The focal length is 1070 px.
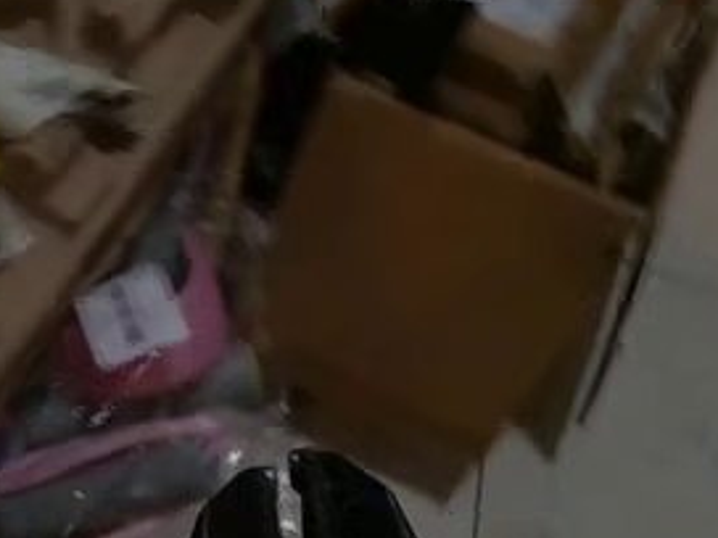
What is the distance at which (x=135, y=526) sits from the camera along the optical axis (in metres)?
0.467

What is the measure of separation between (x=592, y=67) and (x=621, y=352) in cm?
33.5

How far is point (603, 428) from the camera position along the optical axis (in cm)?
91.7

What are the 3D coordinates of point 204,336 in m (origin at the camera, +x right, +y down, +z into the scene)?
(-0.068, 0.030, 0.459)

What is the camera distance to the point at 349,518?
0.319 feet

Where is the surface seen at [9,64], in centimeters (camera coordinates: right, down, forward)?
(-14.2, -8.3, 41.9)

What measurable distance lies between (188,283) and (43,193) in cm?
8.7

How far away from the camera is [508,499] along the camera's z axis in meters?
0.856

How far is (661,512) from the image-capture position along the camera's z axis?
88.2 cm

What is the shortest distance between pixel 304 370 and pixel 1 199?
42.3cm

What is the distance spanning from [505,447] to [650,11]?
34.9 centimetres

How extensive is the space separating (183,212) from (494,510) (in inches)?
18.08

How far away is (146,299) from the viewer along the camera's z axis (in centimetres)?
43.9

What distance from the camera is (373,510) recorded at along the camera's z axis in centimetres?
9.9

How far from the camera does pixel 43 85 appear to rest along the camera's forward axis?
418mm

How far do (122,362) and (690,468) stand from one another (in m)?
0.627

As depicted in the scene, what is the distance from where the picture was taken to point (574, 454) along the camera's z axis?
35.30 inches

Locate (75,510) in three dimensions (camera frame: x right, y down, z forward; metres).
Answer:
(-0.123, 0.105, 0.449)
